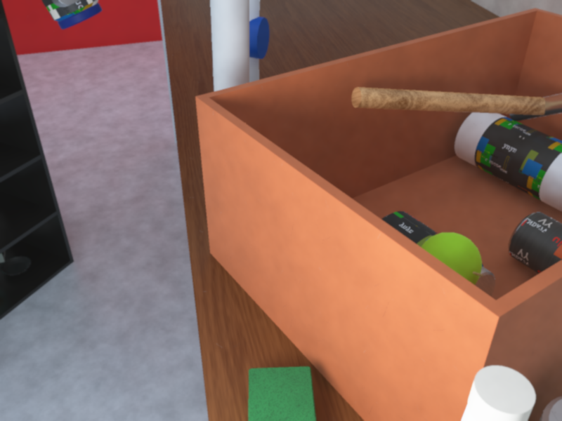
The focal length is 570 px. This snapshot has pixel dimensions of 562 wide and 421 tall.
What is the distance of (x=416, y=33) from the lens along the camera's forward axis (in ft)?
4.856

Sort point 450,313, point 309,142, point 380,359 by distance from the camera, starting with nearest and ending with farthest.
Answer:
1. point 450,313
2. point 380,359
3. point 309,142

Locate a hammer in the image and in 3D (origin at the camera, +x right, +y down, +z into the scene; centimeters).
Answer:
(457, 102), at (23.0, -14.0, 73.6)

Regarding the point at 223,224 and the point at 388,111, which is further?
the point at 388,111

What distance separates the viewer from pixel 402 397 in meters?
0.468

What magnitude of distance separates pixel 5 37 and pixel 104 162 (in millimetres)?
894

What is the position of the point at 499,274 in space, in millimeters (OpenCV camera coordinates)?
(271, 80, 702)

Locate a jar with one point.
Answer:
(74,12)

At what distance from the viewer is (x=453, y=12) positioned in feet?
5.348

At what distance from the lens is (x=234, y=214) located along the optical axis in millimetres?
632

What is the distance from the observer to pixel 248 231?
2.025 feet

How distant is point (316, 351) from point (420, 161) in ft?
1.418

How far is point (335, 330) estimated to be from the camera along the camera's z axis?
1.724ft

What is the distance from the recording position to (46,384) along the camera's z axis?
131.9 centimetres

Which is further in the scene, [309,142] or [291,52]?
[291,52]

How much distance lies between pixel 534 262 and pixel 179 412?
0.875 metres

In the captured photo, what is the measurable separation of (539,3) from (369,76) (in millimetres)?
935

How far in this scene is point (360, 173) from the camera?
82.5 centimetres

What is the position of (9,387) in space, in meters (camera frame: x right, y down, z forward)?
(-0.629, 0.411, 1.311)
